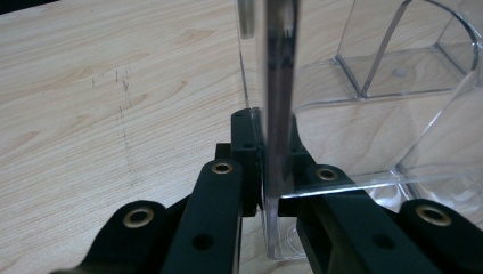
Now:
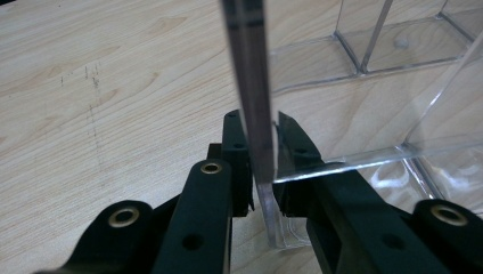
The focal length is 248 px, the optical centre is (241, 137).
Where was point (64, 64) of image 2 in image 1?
[95, 66]
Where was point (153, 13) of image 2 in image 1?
[181, 24]
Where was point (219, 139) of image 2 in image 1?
hidden
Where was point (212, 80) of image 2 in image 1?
[238, 92]
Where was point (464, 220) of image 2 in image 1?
on the gripper
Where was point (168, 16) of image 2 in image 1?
[195, 28]
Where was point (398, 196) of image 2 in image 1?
hidden
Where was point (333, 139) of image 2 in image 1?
[354, 157]
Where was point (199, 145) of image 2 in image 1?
hidden
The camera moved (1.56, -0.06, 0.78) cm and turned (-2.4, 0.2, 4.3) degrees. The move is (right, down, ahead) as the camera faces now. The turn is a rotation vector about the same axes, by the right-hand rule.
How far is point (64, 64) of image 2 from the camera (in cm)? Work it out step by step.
Same point in image 1: (95, 66)
Lens distortion: small
Corrected for the turn = (95, 66) rotated by (2.4, -0.2, -4.3) degrees = (87, 66)
Shift in x = 87 − 64 = 23 px
Pixels from centre = 87 − 241 = -154 px
Depth = (focal length × move right − pixels from centre × move ahead) / shift = (248 × 1.56 − (-154) × 0.78) / 23 = (386.88 − (-120.12)) / 23 = 507 / 23 = 22.0 cm
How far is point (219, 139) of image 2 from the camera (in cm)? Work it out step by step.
Same point in image 1: hidden, so can't triangulate
Estimated depth ≈ 15.0 cm
